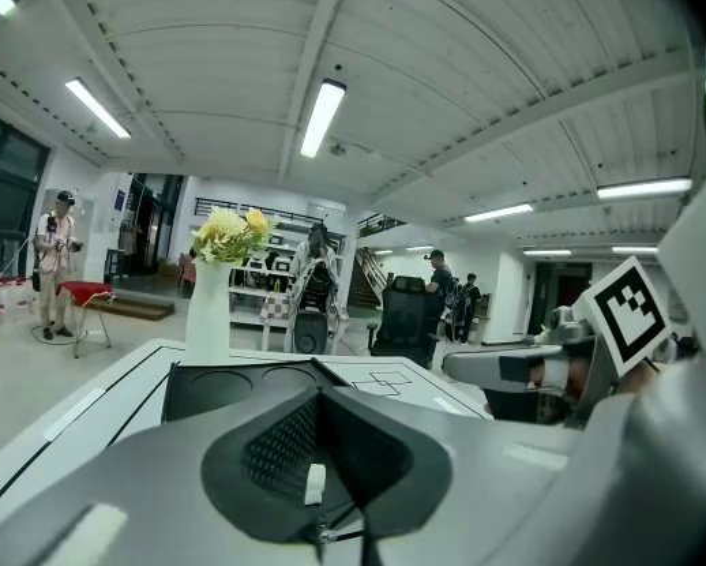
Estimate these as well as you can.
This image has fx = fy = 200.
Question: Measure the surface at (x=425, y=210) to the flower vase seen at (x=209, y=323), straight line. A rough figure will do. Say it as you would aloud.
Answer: Five hundred five centimetres.

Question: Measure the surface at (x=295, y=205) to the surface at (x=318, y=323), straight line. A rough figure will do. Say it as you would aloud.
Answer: Four hundred fifty-five centimetres.

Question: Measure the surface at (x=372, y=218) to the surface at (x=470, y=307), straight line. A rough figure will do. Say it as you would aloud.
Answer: Three hundred fifty-four centimetres.

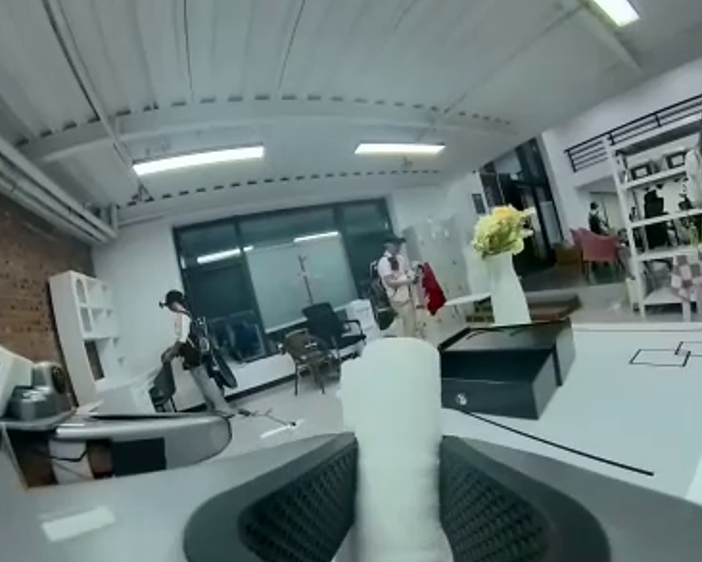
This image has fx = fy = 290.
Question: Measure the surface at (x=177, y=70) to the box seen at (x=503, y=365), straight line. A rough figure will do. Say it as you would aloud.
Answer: Two hundred seventy-two centimetres.

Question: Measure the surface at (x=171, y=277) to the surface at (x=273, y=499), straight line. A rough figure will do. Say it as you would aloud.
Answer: Four hundred fifty-seven centimetres.

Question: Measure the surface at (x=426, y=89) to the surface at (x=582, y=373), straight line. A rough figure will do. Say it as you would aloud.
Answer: Three hundred twenty-five centimetres.

